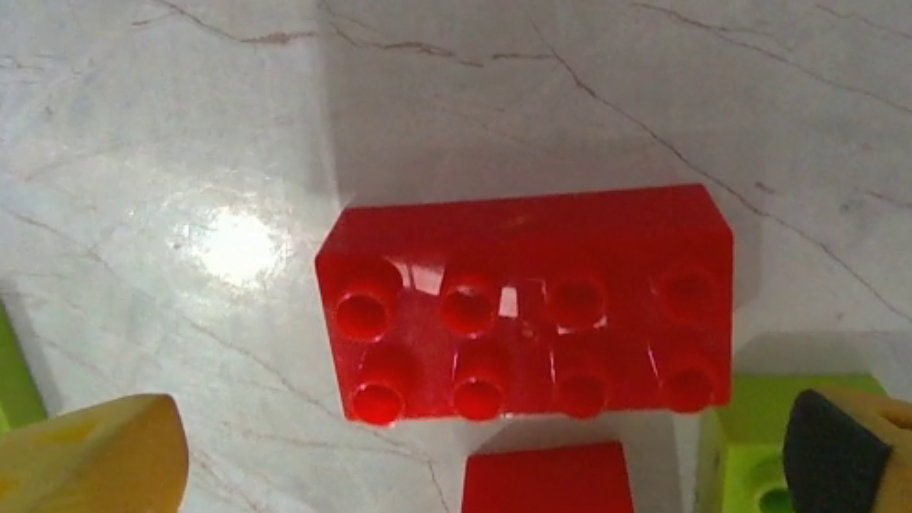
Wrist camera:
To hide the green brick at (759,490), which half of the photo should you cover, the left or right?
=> Right.
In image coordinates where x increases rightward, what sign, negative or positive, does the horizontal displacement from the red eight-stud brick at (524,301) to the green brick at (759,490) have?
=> Positive.
